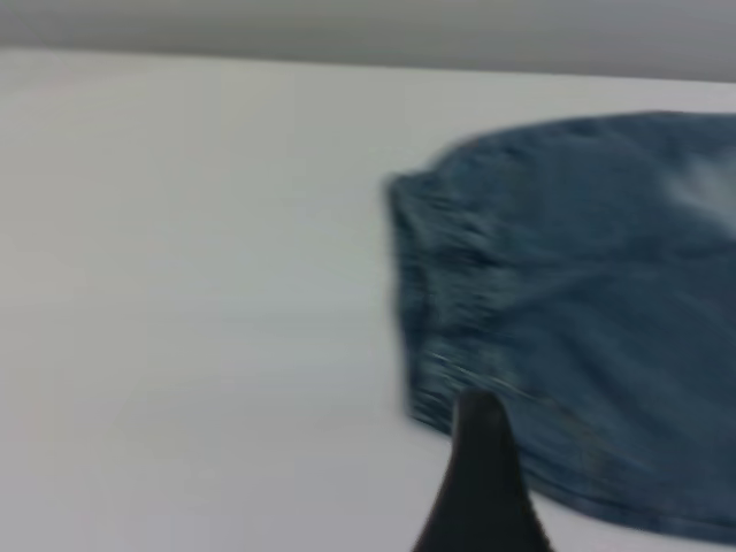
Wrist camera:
- How distant is the waistband near (443, 299) from pixel (443, 513)?
1) 83.4 cm
2) 21.7 cm
3) 42.6 cm
- 3
- How distant is pixel (492, 96) from pixel (549, 193)?
1) 13.6 cm
2) 22.7 cm
3) 38.1 cm
- 1
- How distant is pixel (189, 37) from pixel (53, 458)?
1) 76.5 cm
2) 44.6 cm
- 2
